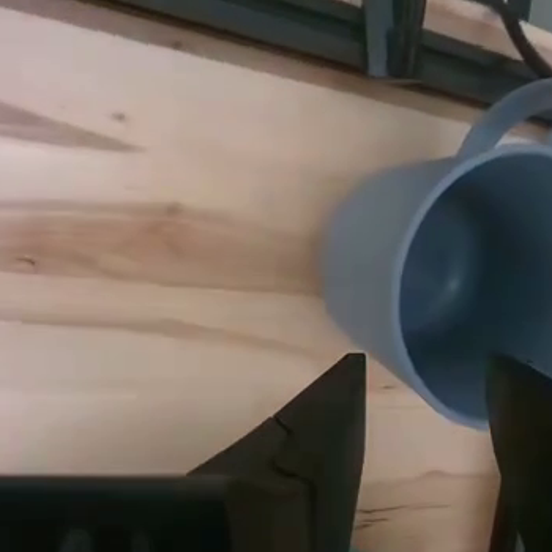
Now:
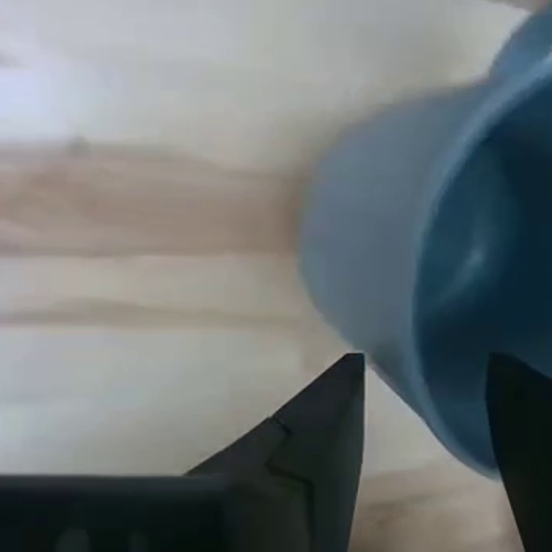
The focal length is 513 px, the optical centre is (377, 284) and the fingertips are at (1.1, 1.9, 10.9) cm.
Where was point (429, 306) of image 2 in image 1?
[418, 321]
